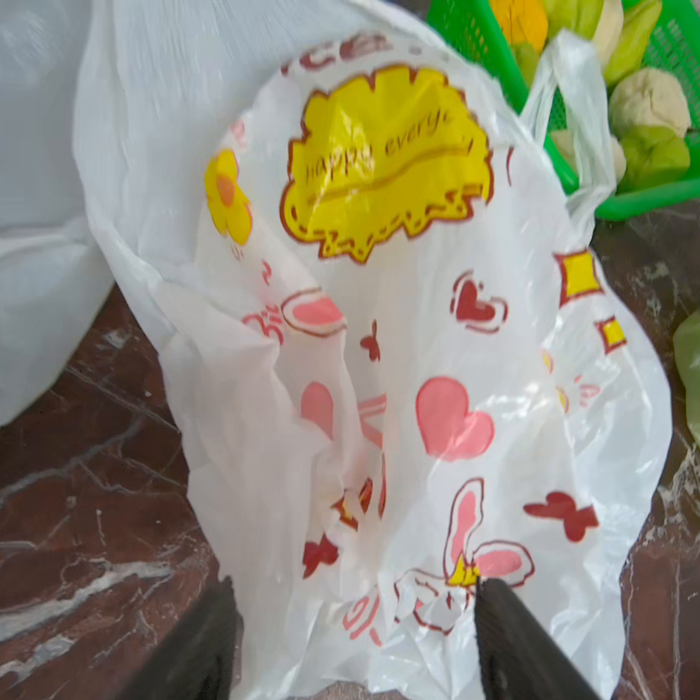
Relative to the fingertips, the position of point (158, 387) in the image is higher.
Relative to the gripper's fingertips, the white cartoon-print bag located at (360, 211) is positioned 0.2 cm to the right, 6.7 cm up and 9.9 cm forward.
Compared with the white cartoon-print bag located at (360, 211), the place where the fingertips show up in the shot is lower.
